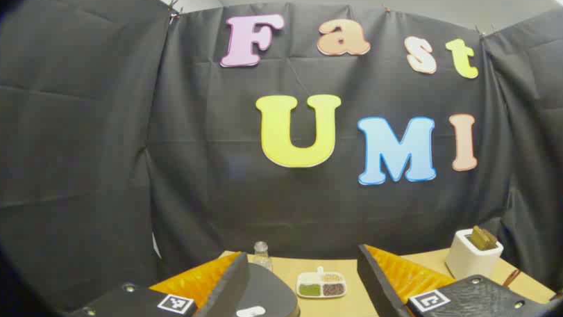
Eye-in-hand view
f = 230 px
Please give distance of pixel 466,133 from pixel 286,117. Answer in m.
0.832

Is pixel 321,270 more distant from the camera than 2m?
No.

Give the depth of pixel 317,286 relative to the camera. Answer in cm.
64.2

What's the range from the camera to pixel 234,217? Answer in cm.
90.2

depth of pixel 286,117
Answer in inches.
35.0

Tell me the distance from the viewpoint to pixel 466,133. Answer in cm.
74.6

